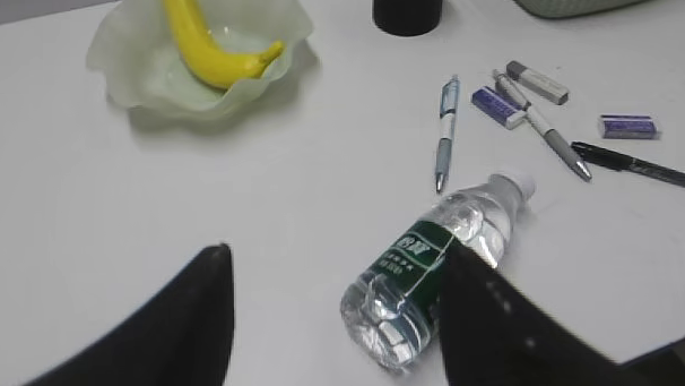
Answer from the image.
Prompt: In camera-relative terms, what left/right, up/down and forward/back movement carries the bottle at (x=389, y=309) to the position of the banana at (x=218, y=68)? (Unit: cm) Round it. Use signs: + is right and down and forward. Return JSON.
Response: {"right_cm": -14, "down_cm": -17, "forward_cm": 20}

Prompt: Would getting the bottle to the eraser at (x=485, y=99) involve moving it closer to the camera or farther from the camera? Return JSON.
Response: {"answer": "farther"}

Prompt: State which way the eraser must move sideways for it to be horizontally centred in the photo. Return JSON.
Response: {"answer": "left"}

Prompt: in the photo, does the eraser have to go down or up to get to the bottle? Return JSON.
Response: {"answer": "down"}

